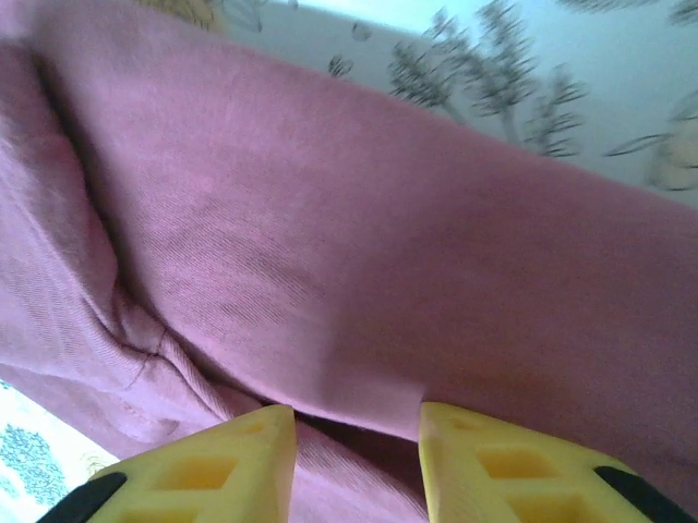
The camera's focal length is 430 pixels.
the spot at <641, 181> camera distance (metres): 0.08
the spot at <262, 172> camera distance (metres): 0.09
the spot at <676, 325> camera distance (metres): 0.08
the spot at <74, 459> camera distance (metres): 0.21
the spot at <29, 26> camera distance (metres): 0.10
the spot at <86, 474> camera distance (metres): 0.21
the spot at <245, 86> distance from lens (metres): 0.09
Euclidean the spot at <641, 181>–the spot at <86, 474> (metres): 0.25
